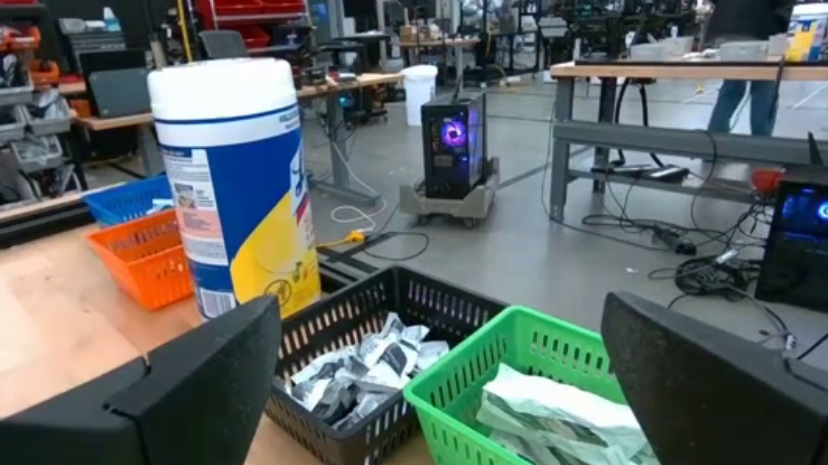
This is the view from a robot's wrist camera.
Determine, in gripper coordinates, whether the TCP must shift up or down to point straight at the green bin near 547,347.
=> Down
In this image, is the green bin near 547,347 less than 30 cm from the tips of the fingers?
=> Yes
